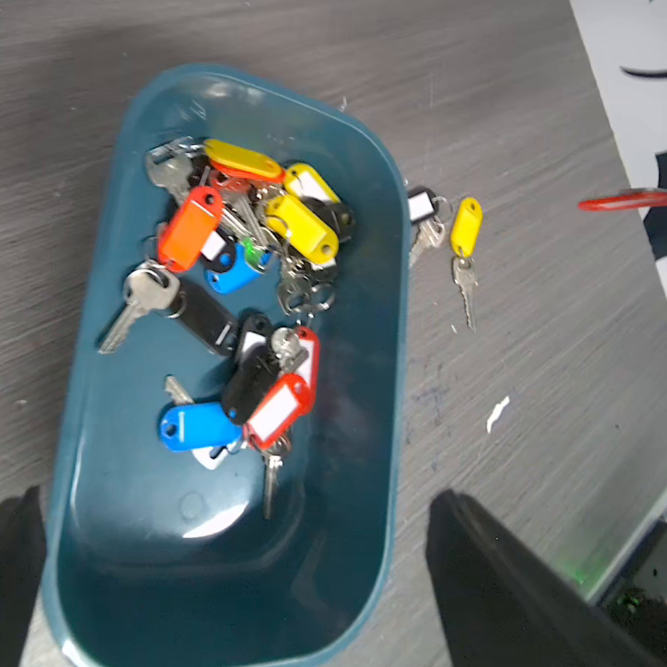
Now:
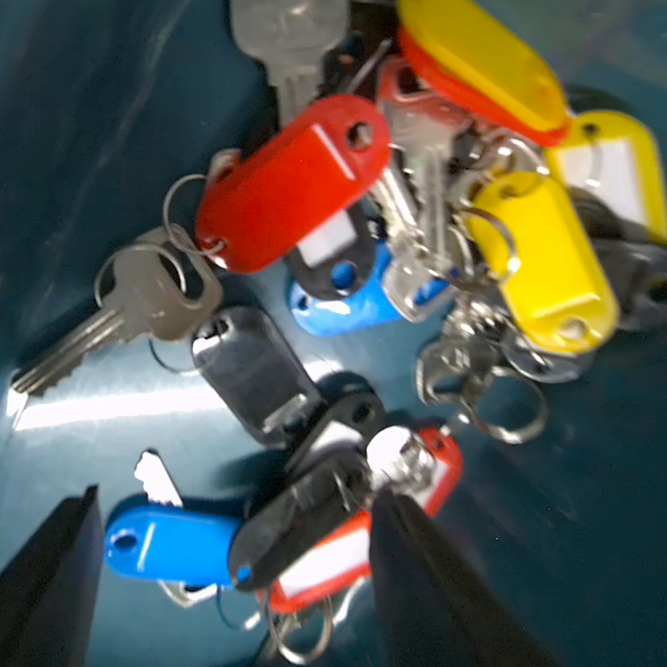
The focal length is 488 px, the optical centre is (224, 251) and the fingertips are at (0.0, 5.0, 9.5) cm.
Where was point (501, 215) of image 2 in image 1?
[278, 214]
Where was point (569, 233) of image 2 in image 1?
[304, 211]
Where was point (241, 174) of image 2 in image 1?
[170, 230]
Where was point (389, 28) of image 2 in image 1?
[206, 162]
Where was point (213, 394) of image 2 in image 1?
[189, 335]
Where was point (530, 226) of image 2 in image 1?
[288, 214]
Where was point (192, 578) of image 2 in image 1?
[211, 444]
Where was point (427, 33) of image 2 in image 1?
[219, 157]
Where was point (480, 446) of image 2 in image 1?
[320, 326]
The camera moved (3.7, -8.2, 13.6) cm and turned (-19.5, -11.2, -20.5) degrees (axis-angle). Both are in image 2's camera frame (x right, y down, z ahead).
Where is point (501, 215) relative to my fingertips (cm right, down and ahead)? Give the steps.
Same point in image 1: (278, 214)
Lens distortion: small
Without the rotation = (278, 214) rotated by (19.5, 11.2, 20.5) degrees = (429, 77)
Shift in y = 77 − 215 = -138 px
Pixels from centre = 77 − 251 = -174 px
Depth = (focal length × move down − pixels from centre × move ahead) ÷ shift = (488 × (-8.2) − (-174) × 13.6) ÷ (-138) = (-4001.6 − (-2366.4)) ÷ (-138) = -1635.2 ÷ (-138) = 11.8 cm
Right of the camera = (x − centre x) × depth ÷ focal length = (501 − 224) × 11.8 ÷ 488 = 6.7 cm
Down from the camera = (y − centre y) × depth ÷ focal length = (215 − 251) × 11.8 ÷ 488 = -0.9 cm
From the fingertips = (right, down, depth) − fingertips = (6.7, -0.9, 11.8) − (0.0, 5.0, 9.5) = (6.7, -5.9, 2.3) cm
Is that point where the fingertips would close? no
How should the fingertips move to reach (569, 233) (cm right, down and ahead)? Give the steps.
Same point in image 1: (304, 211)
Lens distortion: small
Without the rotation = (304, 211) rotated by (19.5, 11.2, 20.5) degrees = (459, 83)
Shift in y = 83 − 233 = -150 px
Pixels from centre = 83 − 251 = -168 px
Depth = (focal length × move down − pixels from centre × move ahead) ÷ shift = (488 × (-8.2) − (-168) × 13.6) ÷ (-150) = (-4001.6 − (-2284.8)) ÷ (-150) = -1716.8 ÷ (-150) = 11.4 cm
Right of the camera = (x − centre x) × depth ÷ focal length = (569 − 224) × 11.4 ÷ 488 = 8.1 cm
Down from the camera = (y − centre y) × depth ÷ focal length = (233 − 251) × 11.4 ÷ 488 = -0.4 cm
From the fingertips = (right, down, depth) − fingertips = (8.1, -0.4, 11.4) − (0.0, 5.0, 9.5) = (8.1, -5.4, 1.9) cm
Is that point where the fingertips would close? no
